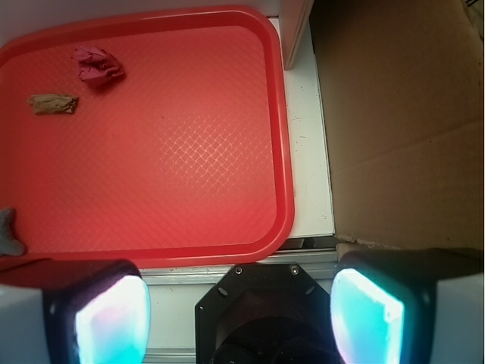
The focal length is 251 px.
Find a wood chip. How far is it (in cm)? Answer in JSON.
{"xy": [52, 103], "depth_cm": 33.1}
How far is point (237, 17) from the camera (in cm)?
33.1
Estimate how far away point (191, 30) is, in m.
0.34
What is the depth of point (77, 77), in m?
0.34
